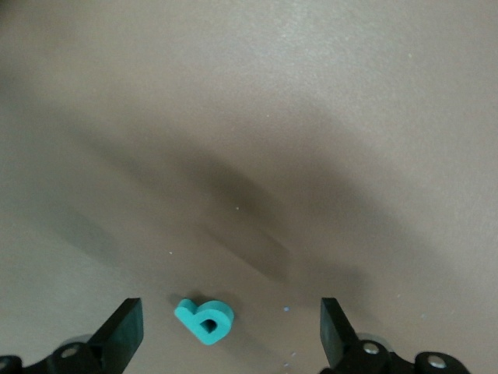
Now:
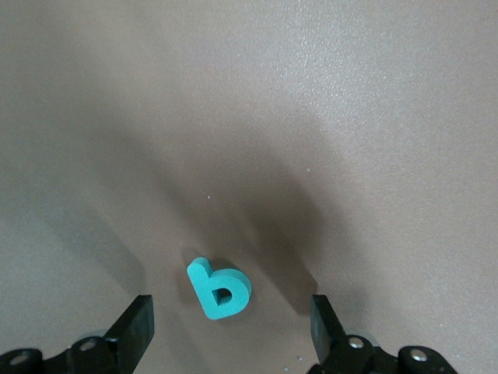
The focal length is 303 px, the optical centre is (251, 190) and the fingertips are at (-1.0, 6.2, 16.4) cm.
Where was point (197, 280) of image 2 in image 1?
[184, 318]
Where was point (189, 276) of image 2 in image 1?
[177, 316]
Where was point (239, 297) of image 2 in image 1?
[223, 324]
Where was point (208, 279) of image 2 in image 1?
[194, 315]
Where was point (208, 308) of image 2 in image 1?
[200, 335]
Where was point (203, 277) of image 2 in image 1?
[189, 315]
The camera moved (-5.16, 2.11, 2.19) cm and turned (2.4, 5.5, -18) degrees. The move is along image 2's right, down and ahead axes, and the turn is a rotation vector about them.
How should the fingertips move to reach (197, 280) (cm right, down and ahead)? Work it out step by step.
Same point in image 1: (184, 318)
Lens distortion: small
Corrected for the turn = (184, 318) rotated by (-2.4, -5.5, 18) degrees = (111, 304)
Disparity in x = 111 − 197 = -86 px
Pixels from centre = 111 − 251 = -140 px
Depth = (focal length × move right − pixels from centre × move ahead) ÷ disparity = (303 × (-5.16) − (-140) × 2.19) ÷ (-86) = (-1563.48 − (-306.6)) ÷ (-86) = -1256.88 ÷ (-86) = 14.6 cm
Right of the camera = (x − centre x) × depth ÷ focal length = (197 − 251) × 14.6 ÷ 303 = -2.6 cm
Down from the camera = (y − centre y) × depth ÷ focal length = (280 − 190) × 14.6 ÷ 303 = 4.3 cm
From the fingertips = (right, down, depth) − fingertips = (-2.6, 4.3, 14.6) − (-1.0, 6.2, 16.4) = (-1.6, -1.9, -1.8) cm
Between the fingers? no
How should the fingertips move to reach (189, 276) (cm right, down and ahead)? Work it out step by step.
Same point in image 1: (177, 316)
Lens distortion: small
Corrected for the turn = (177, 316) rotated by (-2.4, -5.5, 18) degrees = (104, 300)
Disparity in x = 104 − 189 = -85 px
Pixels from centre = 104 − 251 = -147 px
Depth = (focal length × move right − pixels from centre × move ahead) ÷ disparity = (303 × (-5.16) − (-147) × 2.19) ÷ (-85) = (-1563.48 − (-321.93)) ÷ (-85) = -1241.55 ÷ (-85) = 14.6 cm
Right of the camera = (x − centre x) × depth ÷ focal length = (189 − 251) × 14.6 ÷ 303 = -3.0 cm
Down from the camera = (y − centre y) × depth ÷ focal length = (276 − 190) × 14.6 ÷ 303 = 4.1 cm
From the fingertips = (right, down, depth) − fingertips = (-3.0, 4.1, 14.6) − (-1.0, 6.2, 16.4) = (-2.0, -2.1, -1.8) cm
Between the fingers? no
